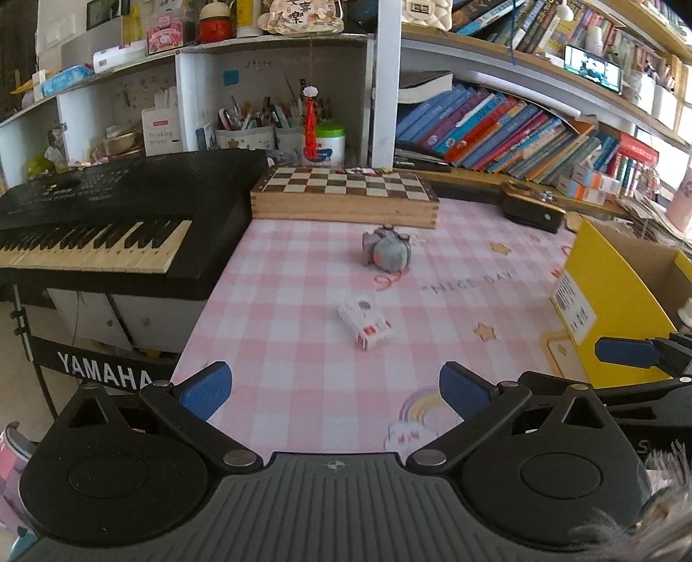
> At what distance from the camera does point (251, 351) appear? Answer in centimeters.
Estimated at 28.5cm.
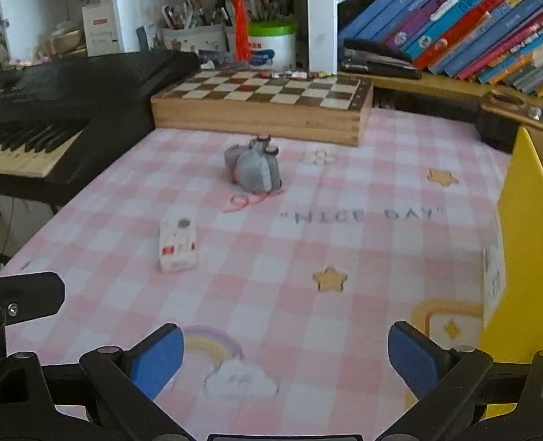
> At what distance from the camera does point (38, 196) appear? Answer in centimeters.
Estimated at 45.1cm.
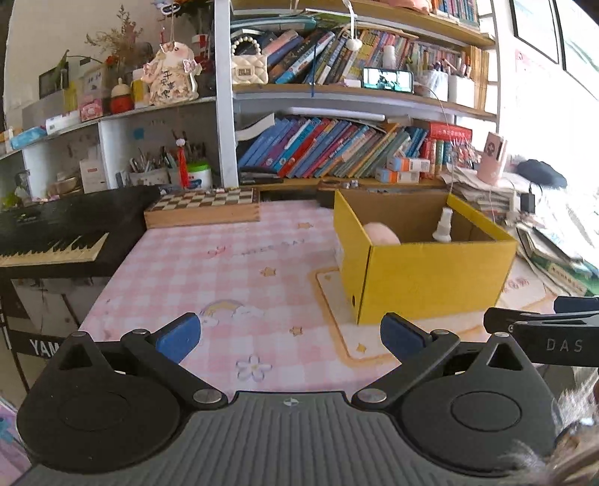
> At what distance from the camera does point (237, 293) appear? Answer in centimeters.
Estimated at 41.5cm.
